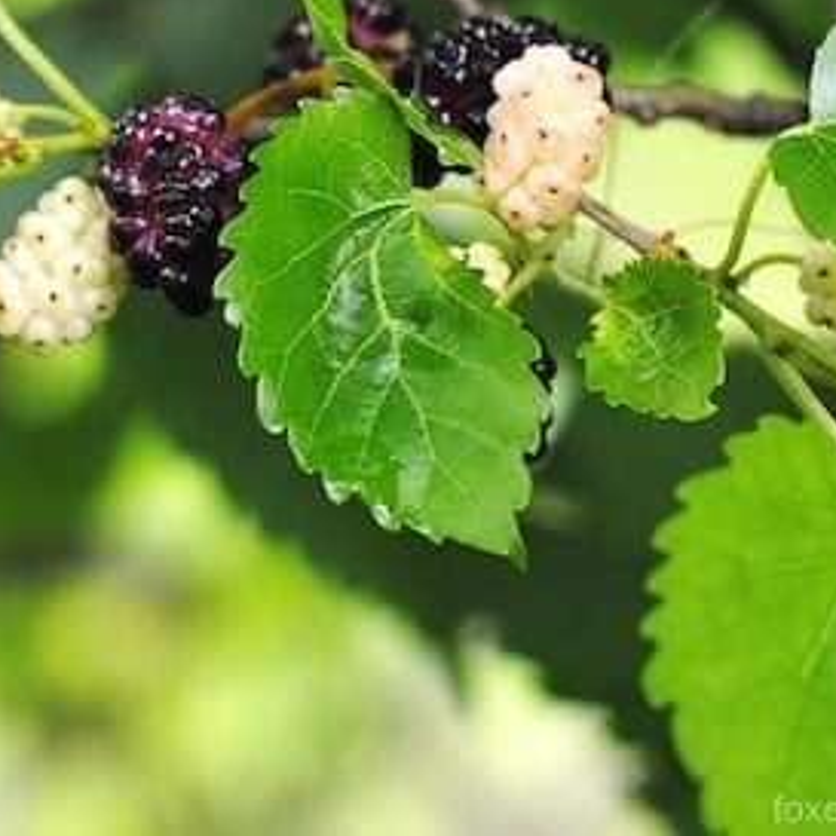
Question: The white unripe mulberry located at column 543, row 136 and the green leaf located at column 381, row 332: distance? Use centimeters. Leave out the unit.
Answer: 2.2

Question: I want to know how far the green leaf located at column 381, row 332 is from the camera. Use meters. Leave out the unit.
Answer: 0.314

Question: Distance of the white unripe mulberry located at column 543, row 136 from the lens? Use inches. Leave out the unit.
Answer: 12.3

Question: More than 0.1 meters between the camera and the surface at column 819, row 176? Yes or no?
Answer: Yes

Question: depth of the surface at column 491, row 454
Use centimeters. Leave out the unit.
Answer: 31.1

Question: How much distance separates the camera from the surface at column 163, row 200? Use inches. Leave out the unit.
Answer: 12.8

